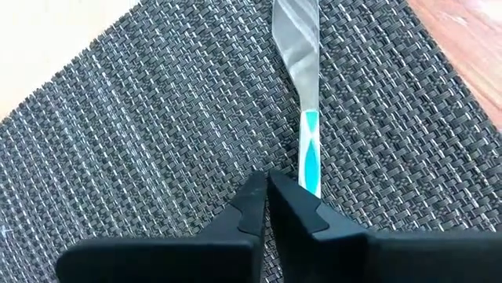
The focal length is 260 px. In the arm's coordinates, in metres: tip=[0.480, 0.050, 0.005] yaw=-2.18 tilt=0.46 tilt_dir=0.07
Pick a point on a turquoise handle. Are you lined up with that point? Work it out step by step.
Turquoise handle: pixel (311, 145)
Where the gripper would land: (273, 184)
Gap right in the image ≈ 0.016 m
Gap up in the image ≈ 0.016 m
Image right, in the arm's axes = (cos(yaw), sin(yaw)) = (cos(-2.18), sin(-2.18)) = (-0.572, -0.820)
Image up, in the arm's axes = (-sin(yaw), cos(yaw)) = (0.820, -0.572)
Move = gap right × image right + gap up × image up = 0.016 × (-0.572, -0.820) + 0.016 × (0.820, -0.572) = (0.004, -0.022) m
Goal = tip + move = (0.480, 0.050) + (0.004, -0.022) = (0.484, 0.028) m
Distance to move = √(0.004² + (-0.022)²) = 0.022 m
Lined up (within 0.02 m)? 0.022 ≥ 0.02, so no
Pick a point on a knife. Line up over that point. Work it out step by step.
Knife: pixel (297, 47)
Where the gripper would land: (273, 184)
Gap right in the image ≈ 0.011 m
Gap up in the image ≈ 0.056 m
Image right, in the arm's axes = (cos(yaw), sin(yaw)) = (cos(-2.18), sin(-2.18)) = (-0.572, -0.820)
Image up, in the arm's axes = (-sin(yaw), cos(yaw)) = (0.820, -0.572)
Move = gap right × image right + gap up × image up = 0.011 × (-0.572, -0.820) + 0.056 × (0.820, -0.572) = (0.040, -0.041) m
Goal = tip + move = (0.480, 0.050) + (0.040, -0.041) = (0.520, 0.009) m
Distance to move = √(0.040² + (-0.041)²) = 0.057 m
Lined up before moving (within 0.02 m)? 0.057 ≥ 0.02, so no
